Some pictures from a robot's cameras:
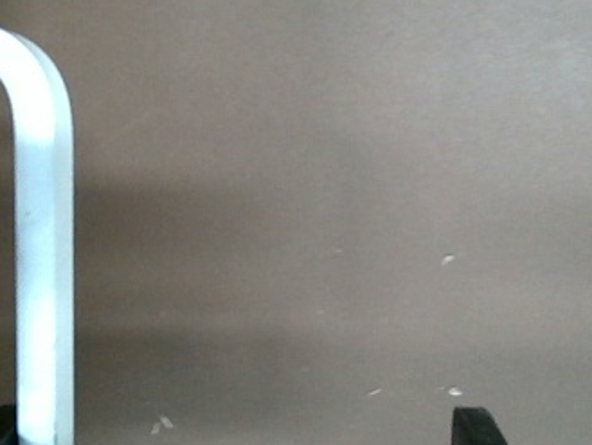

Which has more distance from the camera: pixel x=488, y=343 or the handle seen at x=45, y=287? Pixel x=488, y=343.
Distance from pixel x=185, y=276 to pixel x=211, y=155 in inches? About 2 inches.
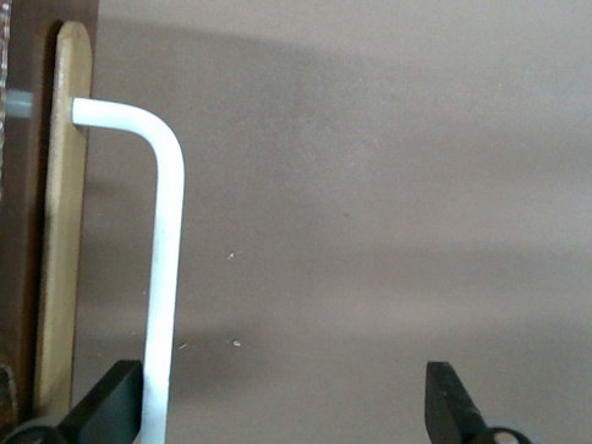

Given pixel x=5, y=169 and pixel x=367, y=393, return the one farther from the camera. Pixel x=367, y=393.
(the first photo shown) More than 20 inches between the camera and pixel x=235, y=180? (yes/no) No.
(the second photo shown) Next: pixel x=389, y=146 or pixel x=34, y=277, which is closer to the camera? Pixel x=34, y=277.
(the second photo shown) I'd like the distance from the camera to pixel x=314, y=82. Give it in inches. About 12 inches.
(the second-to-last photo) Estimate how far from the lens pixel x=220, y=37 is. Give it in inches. About 11 inches.
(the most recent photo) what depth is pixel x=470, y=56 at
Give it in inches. About 12 inches.
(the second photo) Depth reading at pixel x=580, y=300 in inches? About 13 inches.
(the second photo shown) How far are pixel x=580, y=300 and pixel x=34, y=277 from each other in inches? About 14 inches.
